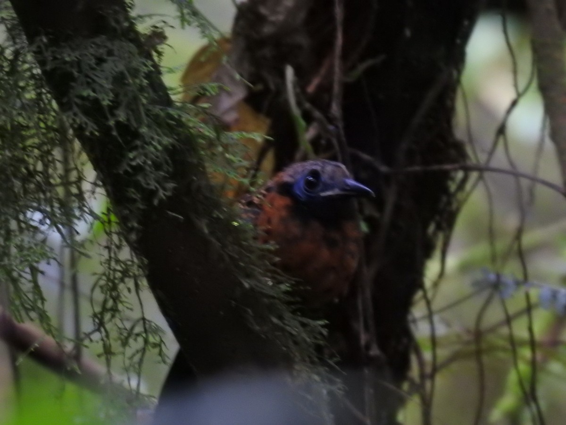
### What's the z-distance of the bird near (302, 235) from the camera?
about 52.8 centimetres

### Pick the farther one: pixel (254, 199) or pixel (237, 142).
pixel (254, 199)

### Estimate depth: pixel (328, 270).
about 52.9 centimetres

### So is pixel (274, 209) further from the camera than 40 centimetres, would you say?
yes

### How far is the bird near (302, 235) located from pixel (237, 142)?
about 10.1 centimetres

